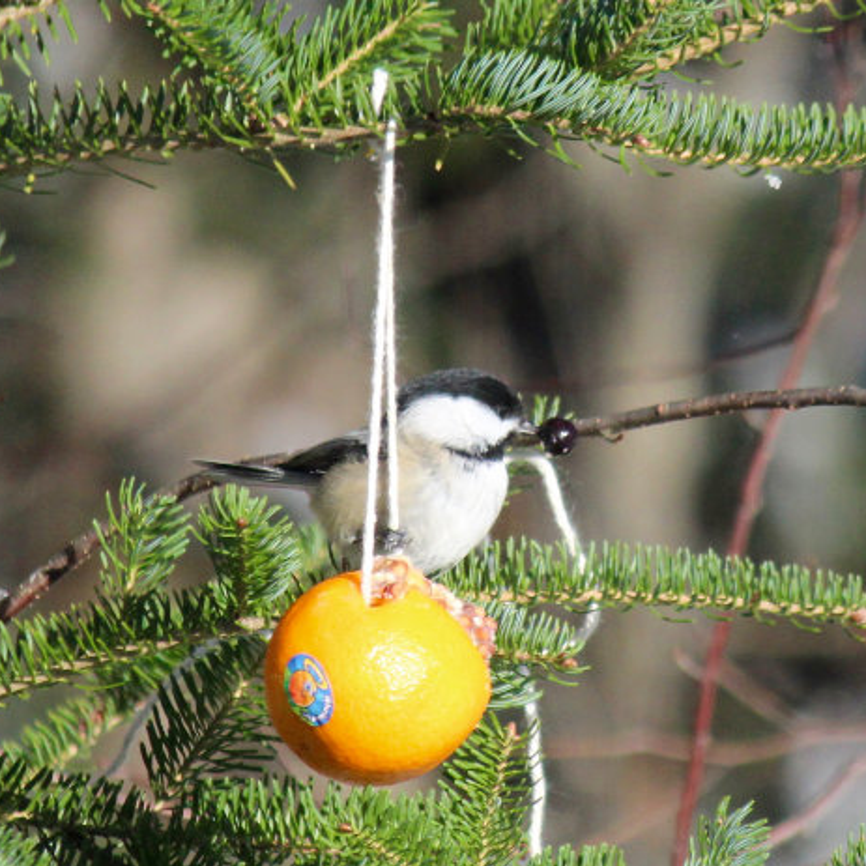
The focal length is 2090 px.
How far does the camera sit from the white string seen at (382,350)? [centimeters] Return JSON. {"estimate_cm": 56.2}
the depth at the orange fruit? [centimeters] Return JSON. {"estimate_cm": 54.2}
Estimate how far from the lens the surface at (337,623) is. [centimeters] Return JSON. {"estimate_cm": 54.7}
From the camera, how far is the surface at (51,651)? [centimeters] Return JSON. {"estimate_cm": 54.8}
What is the true 3D distance from the surface at (51,651) to the orange fruit seen at (373,681)? [centimeters] Return JSON. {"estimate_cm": 8.5}
